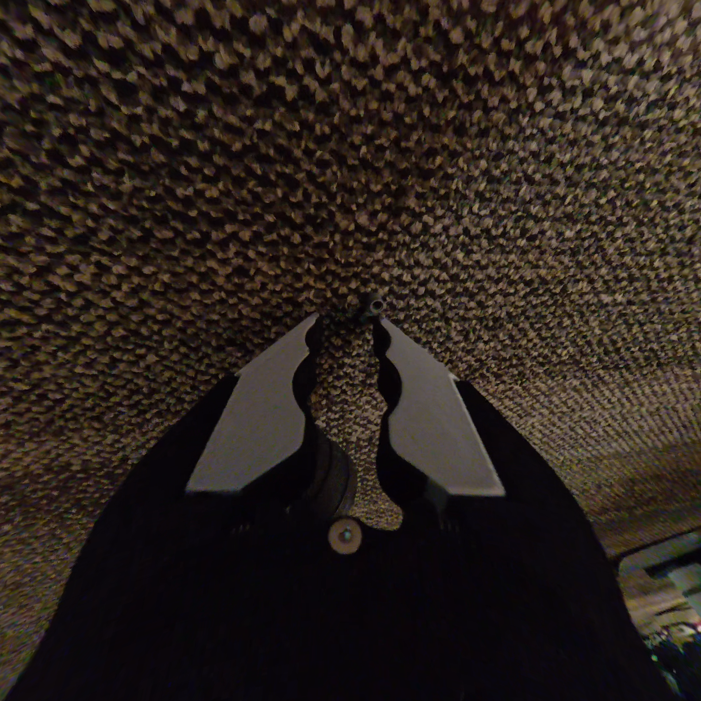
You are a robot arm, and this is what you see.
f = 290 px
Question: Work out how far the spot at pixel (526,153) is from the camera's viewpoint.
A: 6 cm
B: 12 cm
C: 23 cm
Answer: B

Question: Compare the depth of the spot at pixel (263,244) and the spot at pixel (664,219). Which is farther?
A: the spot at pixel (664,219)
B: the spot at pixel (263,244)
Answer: A

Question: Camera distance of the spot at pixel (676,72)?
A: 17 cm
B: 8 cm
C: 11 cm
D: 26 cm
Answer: C

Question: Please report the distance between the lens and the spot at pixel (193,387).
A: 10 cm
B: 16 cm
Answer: B

